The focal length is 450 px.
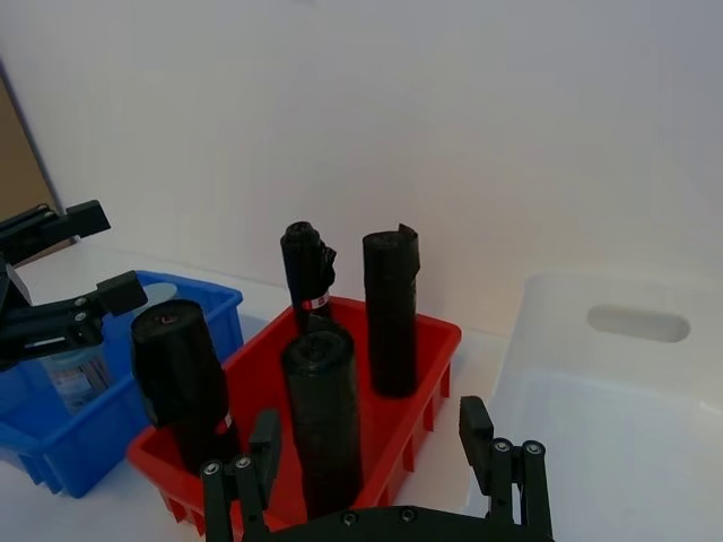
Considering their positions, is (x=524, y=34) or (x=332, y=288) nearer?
(x=524, y=34)

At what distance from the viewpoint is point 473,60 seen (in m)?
0.395

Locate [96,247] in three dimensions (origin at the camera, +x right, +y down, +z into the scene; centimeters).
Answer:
(-47.5, -4.3, 80.0)

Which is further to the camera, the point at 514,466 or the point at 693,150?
the point at 693,150

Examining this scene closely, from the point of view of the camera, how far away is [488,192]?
0.444m

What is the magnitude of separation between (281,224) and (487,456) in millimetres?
487

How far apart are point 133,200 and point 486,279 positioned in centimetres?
56.0

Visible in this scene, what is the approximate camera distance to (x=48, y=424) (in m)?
0.435

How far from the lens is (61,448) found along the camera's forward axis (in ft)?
1.092

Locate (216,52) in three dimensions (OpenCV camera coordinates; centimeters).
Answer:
(-16.6, -25.5, 51.4)

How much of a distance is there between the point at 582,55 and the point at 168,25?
18.02 inches

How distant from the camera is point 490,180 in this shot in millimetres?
437

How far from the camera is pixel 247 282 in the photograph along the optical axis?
26.29 inches

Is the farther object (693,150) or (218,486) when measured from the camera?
(693,150)

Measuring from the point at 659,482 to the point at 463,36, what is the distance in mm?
399

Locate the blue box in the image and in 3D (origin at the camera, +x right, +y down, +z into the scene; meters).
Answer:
(68, 446), at (-0.223, 0.134, 0.338)

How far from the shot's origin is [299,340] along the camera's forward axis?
10.10 inches

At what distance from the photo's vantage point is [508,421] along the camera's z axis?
396mm
